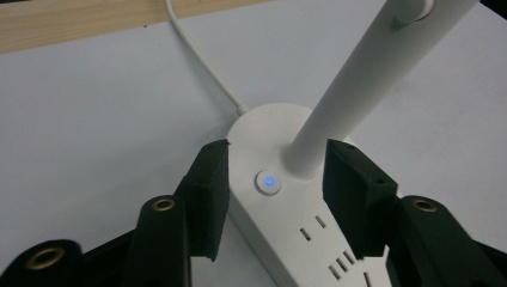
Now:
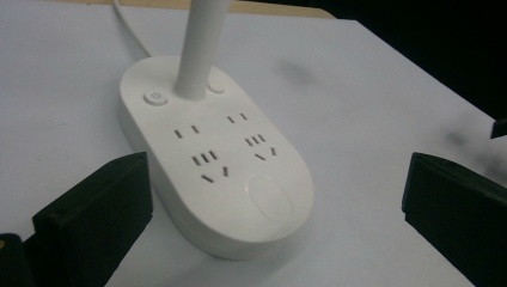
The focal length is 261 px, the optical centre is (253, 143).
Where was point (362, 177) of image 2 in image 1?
[484, 220]
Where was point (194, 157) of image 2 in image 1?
[331, 266]
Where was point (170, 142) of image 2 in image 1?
[300, 250]
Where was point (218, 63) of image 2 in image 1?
[299, 84]
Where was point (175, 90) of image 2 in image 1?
[285, 165]
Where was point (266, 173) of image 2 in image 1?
hidden
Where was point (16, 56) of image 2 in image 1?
[97, 128]
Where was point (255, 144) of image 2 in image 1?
hidden
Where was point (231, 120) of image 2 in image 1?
hidden
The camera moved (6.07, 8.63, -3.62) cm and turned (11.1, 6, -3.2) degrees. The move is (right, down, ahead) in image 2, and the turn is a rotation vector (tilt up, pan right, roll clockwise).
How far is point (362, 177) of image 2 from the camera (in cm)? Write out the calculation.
Match in image 1: (484, 220)
Lens distortion: small
Corrected for the turn = (484, 220) rotated by (-11.1, -6, 3.2) degrees = (449, 282)
Disparity in y = 282 - 177 = 105 px
Pixels from centre = 282 - 143 = 139 px
Depth = (focal length × move down - pixels from centre × move ahead) / disparity = (261 × 8.63 - 139 × (-3.62)) / 105 = (2252.43 - (-503.18)) / 105 = 2755.61 / 105 = 26.2 cm
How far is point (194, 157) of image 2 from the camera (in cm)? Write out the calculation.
Match in image 1: (331, 266)
Lens distortion: small
Corrected for the turn = (331, 266) rotated by (-11.1, -6, 3.2) degrees = (300, 335)
Disparity in y = 335 - 157 = 178 px
Pixels from centre = 335 - 143 = 192 px
Depth = (focal length × move down - pixels from centre × move ahead) / disparity = (261 × 8.63 - 192 × (-3.62)) / 178 = (2252.43 - (-695.04)) / 178 = 2947.47 / 178 = 16.6 cm
